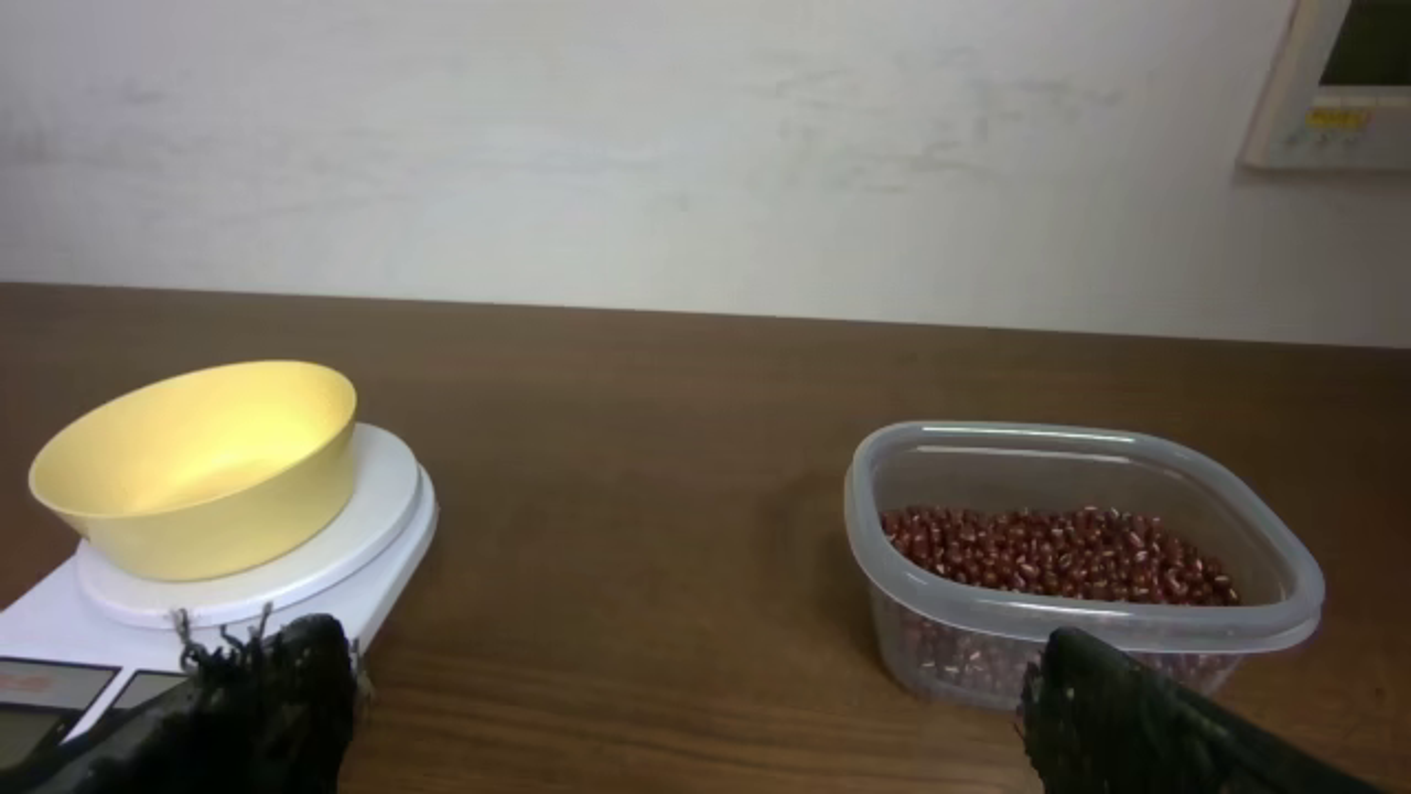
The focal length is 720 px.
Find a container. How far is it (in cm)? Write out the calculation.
Position in the image: (962, 636)
Endpoints: (860, 564), (1317, 564)
Apparent size = 1317 - 860 = 457 px
Real size ≈ 15.7 cm
Depth = focal length × real size / apparent size = 720 × 15.7 / 457 = 24.7 cm
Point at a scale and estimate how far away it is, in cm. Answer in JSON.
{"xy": [91, 647], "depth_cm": 27.9}
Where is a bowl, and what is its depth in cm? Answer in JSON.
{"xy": [192, 475], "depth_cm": 34.1}
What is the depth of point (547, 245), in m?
0.619
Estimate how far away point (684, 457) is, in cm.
43.8
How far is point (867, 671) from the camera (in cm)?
30.1
